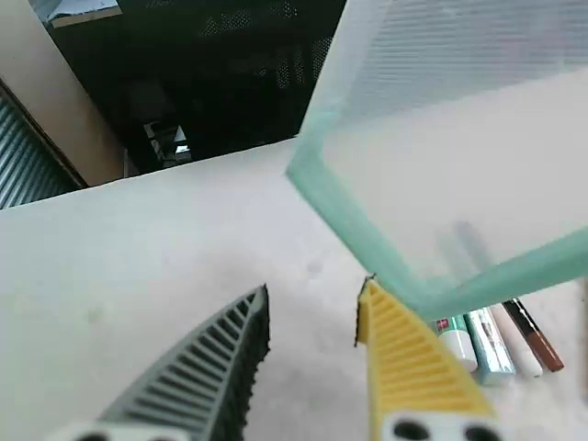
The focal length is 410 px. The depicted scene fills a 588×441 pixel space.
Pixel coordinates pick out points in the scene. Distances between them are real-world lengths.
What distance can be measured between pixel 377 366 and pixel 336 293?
22.6 cm

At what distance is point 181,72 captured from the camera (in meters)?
0.582

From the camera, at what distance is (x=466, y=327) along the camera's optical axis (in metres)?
0.279

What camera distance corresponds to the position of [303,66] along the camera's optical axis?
0.599 metres

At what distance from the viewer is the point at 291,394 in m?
0.268

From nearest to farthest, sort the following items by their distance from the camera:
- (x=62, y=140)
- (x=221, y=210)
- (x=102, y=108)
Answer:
(x=221, y=210) < (x=62, y=140) < (x=102, y=108)

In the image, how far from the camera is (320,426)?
0.250 metres

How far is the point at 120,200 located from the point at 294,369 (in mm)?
293

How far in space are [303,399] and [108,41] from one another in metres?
1.393

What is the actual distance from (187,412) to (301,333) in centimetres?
22.5

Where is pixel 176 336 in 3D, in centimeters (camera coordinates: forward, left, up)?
(31.6, 8.9, -8.8)

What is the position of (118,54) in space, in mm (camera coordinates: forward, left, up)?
(1355, 571, 542)

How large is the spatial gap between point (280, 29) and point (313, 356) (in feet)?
1.390

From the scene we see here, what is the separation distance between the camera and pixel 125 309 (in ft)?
1.127

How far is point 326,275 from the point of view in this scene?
1.115 ft

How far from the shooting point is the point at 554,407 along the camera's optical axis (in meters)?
0.239

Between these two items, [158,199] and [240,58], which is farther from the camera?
[240,58]

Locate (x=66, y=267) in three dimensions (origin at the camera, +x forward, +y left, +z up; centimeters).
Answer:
(39.1, 21.4, -4.4)

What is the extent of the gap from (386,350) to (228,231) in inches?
12.22

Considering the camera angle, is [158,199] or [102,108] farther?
[102,108]

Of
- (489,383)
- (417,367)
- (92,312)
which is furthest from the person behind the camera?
(92,312)

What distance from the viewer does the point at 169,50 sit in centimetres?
54.8

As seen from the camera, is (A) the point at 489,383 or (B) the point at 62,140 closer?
(A) the point at 489,383
